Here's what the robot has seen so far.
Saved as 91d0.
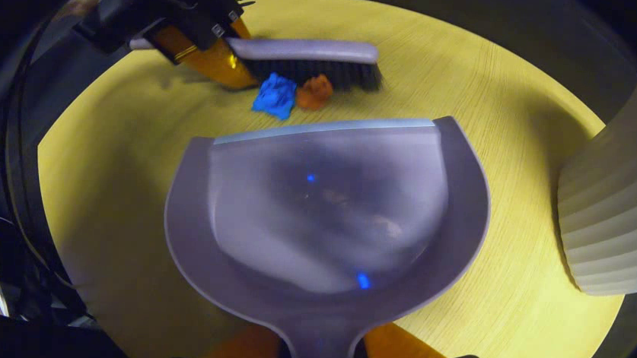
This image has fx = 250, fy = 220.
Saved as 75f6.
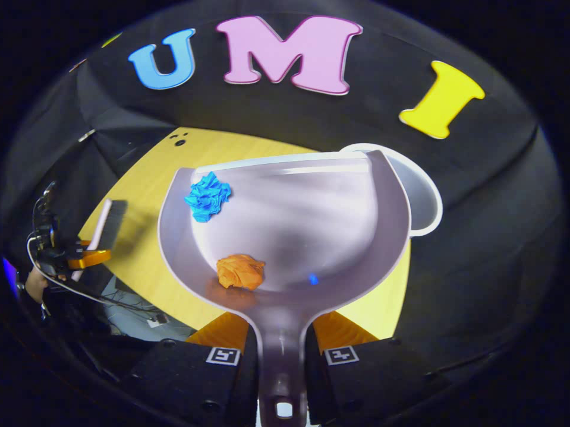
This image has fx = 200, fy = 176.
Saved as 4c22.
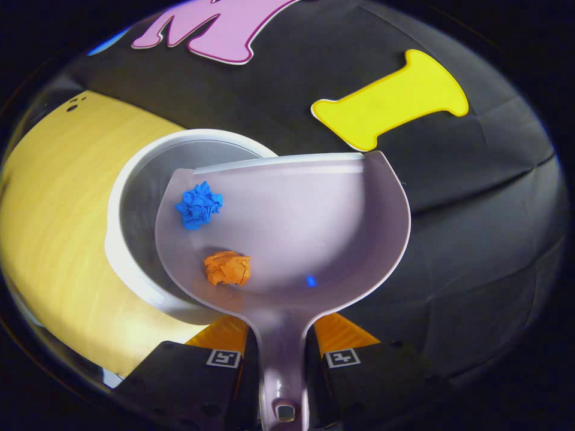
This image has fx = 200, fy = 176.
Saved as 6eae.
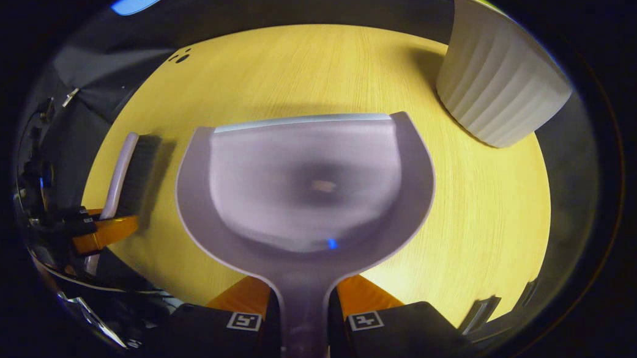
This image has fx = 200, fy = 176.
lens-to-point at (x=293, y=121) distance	0.170 metres
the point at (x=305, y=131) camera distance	0.174 metres
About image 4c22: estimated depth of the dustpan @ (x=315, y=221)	0.170 metres
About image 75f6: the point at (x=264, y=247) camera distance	0.167 metres
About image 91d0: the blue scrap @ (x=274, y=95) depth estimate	0.212 metres
